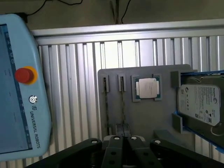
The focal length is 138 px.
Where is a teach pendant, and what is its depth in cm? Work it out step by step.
Position in the image: (17, 87)
Edges: (25, 24), (25, 158)
Apparent size = 158 - 24 = 134 px
Physical size ≈ 27.9 cm
Depth = focal length · physical size / apparent size = 138 · 27.9 / 134 = 28.7 cm
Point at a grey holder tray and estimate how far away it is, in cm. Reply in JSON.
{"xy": [146, 119], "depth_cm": 30.8}
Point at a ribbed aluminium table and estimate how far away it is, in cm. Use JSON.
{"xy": [77, 77], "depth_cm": 32.1}
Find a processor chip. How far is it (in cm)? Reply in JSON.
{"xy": [146, 87], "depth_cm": 29.3}
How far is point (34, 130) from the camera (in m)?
0.28
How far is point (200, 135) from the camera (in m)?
0.23
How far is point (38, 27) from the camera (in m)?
1.17
